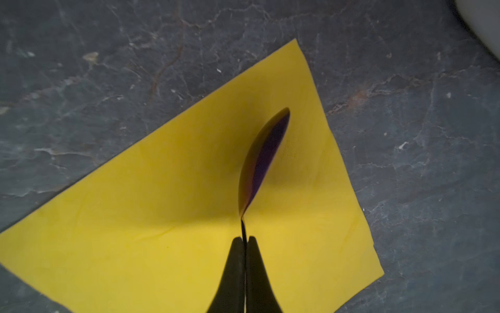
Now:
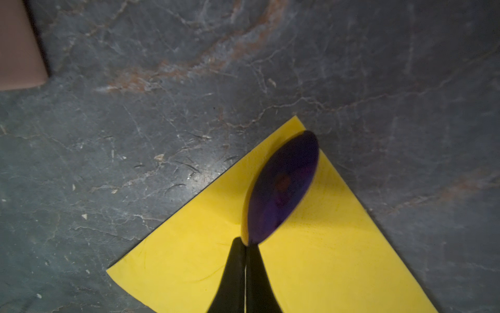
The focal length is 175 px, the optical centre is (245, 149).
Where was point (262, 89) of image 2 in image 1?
out of view
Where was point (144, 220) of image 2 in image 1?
[53, 156]
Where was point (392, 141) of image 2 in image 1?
[318, 55]
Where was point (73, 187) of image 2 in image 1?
out of view
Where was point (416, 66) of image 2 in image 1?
out of view
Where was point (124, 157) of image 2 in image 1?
[31, 54]
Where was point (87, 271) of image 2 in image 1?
out of view
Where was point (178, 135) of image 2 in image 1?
[121, 29]
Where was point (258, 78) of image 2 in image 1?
out of view
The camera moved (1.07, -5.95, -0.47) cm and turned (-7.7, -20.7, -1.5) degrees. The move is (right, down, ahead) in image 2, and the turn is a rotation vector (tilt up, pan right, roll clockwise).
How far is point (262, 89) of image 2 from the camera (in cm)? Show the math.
Match in image 1: out of view, so can't triangulate
Depth by eye ≈ 8.0 cm
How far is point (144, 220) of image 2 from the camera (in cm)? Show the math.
Match in image 1: (53, 156)
Lens distortion: small
Corrected for the turn = (53, 156) rotated by (7.7, 20.7, 1.5) degrees = (156, 130)
Parallax in y = 130 - 220 = -90 px
Pixels from centre = 130 - 149 = -19 px
Depth = (focal length × move down - pixels from centre × move ahead) / parallax = (175 × (-5.95) - (-19) × (-0.47)) / (-90) = (-1041.25 - 8.93) / (-90) = -1050.18 / (-90) = 11.7 cm
